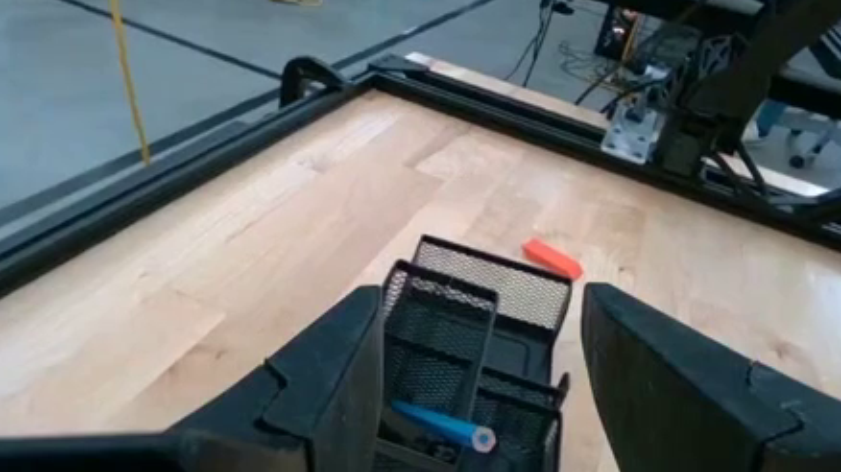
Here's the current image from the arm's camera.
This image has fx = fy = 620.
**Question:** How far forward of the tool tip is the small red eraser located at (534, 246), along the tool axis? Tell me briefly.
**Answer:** 378 mm.

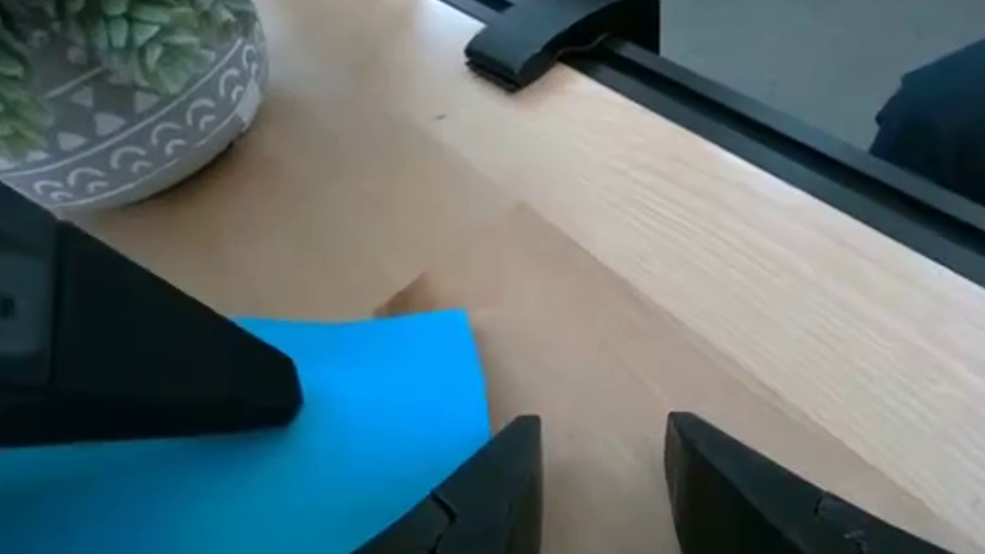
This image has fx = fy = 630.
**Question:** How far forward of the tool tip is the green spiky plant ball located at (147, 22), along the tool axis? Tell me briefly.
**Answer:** 39 mm.

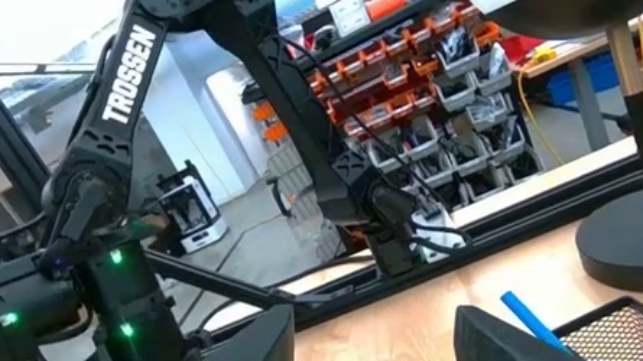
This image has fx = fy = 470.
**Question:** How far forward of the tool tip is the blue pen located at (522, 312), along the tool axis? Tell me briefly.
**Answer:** 112 mm.

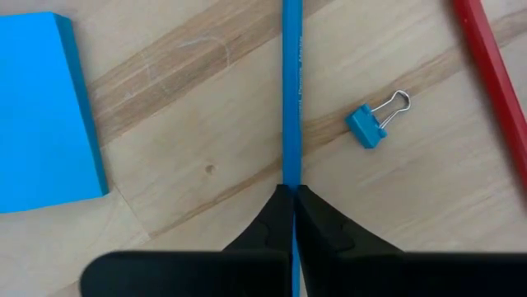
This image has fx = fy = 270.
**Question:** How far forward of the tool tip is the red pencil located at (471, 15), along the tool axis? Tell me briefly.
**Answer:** 8 mm.

